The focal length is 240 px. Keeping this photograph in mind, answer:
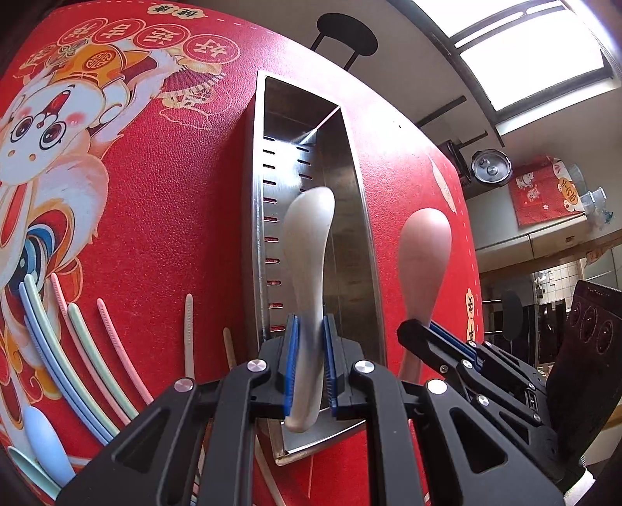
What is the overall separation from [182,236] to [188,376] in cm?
8.7

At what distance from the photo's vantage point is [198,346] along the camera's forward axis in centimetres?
12.8

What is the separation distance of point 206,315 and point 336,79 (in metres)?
0.372

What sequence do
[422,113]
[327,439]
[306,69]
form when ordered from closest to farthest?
[327,439], [306,69], [422,113]

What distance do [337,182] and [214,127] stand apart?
11.8cm

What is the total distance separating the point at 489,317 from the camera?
2669 mm

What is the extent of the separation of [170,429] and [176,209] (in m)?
0.132

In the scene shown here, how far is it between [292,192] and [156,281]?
127 millimetres

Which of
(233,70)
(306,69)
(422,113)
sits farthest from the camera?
(422,113)

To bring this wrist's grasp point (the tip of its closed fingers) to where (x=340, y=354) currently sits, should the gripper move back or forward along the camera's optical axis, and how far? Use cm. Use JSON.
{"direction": "back", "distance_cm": 4.3}

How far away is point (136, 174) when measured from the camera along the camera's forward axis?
0.409ft

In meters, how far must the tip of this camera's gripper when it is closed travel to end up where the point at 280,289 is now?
0.045

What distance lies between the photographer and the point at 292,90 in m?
0.179

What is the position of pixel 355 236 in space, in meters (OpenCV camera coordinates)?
(0.036, -0.017, 0.184)

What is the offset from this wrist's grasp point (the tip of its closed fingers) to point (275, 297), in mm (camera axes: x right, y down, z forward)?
(-23, -8, 34)

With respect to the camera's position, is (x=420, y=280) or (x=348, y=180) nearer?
(x=420, y=280)

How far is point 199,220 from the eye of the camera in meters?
0.147

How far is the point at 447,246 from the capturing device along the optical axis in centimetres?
12.6

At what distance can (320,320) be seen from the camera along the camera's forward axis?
0.121 m

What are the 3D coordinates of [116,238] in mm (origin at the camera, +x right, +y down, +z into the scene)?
(-119, -13, 112)

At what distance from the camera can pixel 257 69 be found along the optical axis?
0.690 feet

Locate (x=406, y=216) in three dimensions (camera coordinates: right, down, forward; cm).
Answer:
(12.7, -5.6, 29.4)

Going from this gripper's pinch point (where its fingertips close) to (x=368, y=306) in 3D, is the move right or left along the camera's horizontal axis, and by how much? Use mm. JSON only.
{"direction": "right", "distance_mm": 44}

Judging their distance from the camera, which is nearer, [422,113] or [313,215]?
[313,215]

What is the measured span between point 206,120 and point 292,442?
0.242 meters

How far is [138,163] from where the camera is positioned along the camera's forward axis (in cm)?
12.6

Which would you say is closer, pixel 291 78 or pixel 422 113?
pixel 291 78
